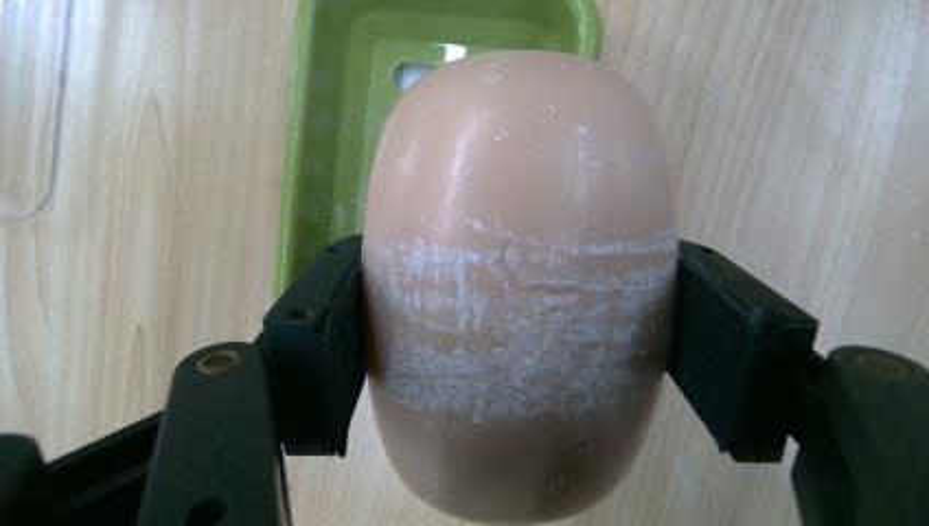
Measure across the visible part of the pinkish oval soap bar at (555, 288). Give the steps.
Real size ≈ 4.8 cm
Edges: (366, 288), (671, 288)
Size in pixels = 671 - 366 = 305 px
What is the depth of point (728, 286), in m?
0.07
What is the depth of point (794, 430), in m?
0.07
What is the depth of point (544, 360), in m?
0.07
